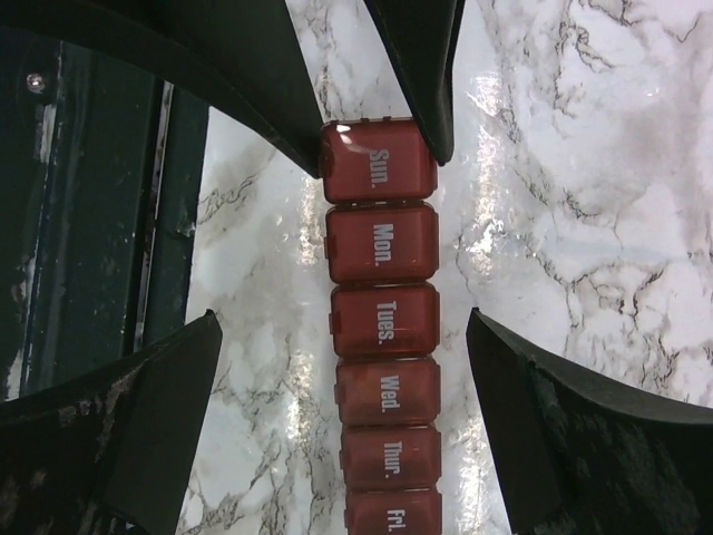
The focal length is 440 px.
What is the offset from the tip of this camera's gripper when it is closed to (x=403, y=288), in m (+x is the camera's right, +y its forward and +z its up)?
(0.022, 0.007, 0.013)

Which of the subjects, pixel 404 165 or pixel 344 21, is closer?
pixel 404 165

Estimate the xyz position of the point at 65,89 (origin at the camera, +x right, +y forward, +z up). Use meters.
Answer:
(-0.180, 0.265, 0.110)

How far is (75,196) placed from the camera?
0.261m

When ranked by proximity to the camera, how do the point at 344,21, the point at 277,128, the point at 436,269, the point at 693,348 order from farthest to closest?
the point at 344,21 → the point at 693,348 → the point at 436,269 → the point at 277,128

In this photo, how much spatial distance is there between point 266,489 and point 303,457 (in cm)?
2.7

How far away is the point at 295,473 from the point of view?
23.1 cm

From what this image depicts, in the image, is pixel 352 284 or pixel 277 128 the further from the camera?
pixel 352 284

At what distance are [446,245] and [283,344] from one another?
10.2cm

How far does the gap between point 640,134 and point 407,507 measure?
20.9 cm

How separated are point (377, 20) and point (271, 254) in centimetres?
16.7

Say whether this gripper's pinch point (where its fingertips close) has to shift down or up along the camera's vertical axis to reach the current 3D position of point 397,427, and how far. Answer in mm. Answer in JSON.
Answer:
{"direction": "down", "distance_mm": 41}

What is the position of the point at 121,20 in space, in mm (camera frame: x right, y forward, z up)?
(-44, 80, 46)

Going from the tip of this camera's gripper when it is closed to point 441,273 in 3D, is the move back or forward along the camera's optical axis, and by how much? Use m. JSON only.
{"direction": "forward", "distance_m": 0.079}

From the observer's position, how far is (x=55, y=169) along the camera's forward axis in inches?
10.38

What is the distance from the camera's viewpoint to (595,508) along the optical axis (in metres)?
0.072

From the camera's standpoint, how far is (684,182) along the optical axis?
214 mm

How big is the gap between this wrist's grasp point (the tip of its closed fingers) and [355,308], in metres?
0.011

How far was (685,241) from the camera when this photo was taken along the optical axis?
0.212 m

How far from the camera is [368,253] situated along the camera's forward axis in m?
0.153

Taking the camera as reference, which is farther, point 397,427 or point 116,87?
point 116,87

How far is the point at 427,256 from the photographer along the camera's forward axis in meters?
0.154

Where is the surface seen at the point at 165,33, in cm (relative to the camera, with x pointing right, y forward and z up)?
(-3.9, 8.8, 4.8)

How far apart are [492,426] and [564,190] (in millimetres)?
146

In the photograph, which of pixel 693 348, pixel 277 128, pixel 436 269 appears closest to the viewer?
pixel 277 128

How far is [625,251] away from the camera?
0.216 metres

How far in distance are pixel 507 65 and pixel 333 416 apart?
8.16 inches
